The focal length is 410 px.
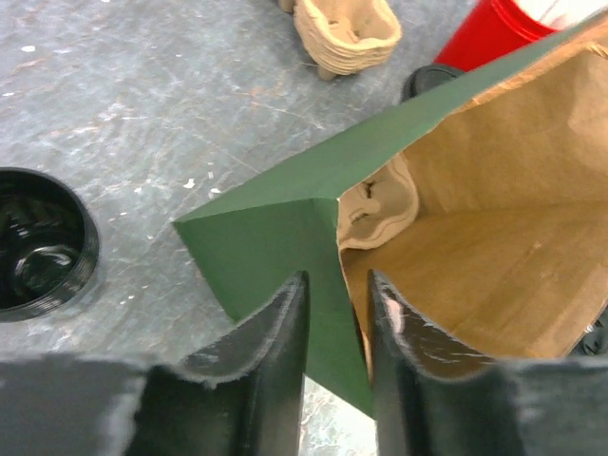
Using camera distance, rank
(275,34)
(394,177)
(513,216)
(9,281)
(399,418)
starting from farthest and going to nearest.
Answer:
(275,34)
(394,177)
(9,281)
(513,216)
(399,418)

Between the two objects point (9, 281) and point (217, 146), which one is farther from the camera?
point (217, 146)

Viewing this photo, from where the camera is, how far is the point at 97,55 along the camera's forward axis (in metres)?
0.44

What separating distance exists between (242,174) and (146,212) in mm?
99

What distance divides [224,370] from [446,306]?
0.19 metres

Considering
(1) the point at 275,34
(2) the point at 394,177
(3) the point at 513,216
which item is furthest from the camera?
(1) the point at 275,34

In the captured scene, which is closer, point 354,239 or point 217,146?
point 354,239

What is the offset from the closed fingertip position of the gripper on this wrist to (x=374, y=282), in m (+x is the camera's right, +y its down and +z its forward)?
(0.010, -0.002, -0.024)

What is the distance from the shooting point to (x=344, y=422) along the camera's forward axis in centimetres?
36.8

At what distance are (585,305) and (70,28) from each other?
1.683 feet

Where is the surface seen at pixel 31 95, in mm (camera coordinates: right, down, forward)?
(-253, -124, 406)

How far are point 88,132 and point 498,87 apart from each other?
379mm

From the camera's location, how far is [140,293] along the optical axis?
36.7 centimetres

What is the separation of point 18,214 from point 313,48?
0.32m

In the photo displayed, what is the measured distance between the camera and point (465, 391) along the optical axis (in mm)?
40

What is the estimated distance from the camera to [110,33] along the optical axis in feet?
1.48

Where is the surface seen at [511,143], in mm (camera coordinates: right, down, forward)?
(151, -61, 286)

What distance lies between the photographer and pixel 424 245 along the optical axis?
1.099ft

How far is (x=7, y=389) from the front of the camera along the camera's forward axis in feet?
0.11

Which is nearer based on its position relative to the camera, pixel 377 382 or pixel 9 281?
pixel 377 382

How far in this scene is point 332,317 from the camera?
16.1cm

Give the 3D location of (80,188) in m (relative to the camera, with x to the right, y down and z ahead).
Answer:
(-0.199, -0.035, 0.386)

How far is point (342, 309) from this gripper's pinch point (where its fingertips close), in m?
0.01

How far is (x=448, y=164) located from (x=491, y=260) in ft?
0.39

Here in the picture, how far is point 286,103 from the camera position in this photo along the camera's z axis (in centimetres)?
47.4

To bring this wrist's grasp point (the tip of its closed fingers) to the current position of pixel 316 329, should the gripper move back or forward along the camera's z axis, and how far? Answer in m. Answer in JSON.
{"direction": "forward", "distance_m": 0.030}

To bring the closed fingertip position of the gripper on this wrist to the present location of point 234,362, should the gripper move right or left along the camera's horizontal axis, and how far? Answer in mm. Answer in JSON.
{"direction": "left", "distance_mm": 24}
